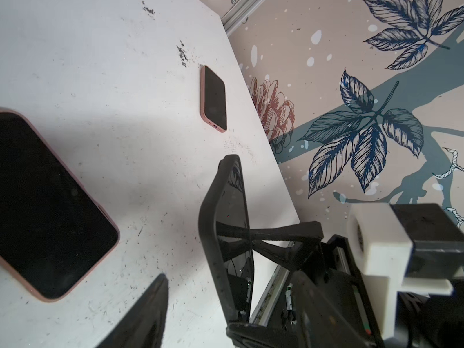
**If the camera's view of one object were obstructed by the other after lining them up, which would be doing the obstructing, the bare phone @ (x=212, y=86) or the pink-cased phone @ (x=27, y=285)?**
The pink-cased phone

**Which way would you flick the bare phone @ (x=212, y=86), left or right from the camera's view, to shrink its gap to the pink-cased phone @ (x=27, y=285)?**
Left

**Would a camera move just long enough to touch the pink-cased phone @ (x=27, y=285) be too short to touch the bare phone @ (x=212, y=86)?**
Yes

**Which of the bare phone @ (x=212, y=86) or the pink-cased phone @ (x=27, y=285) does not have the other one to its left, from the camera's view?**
The pink-cased phone

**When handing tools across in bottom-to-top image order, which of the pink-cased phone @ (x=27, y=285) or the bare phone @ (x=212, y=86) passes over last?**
The bare phone

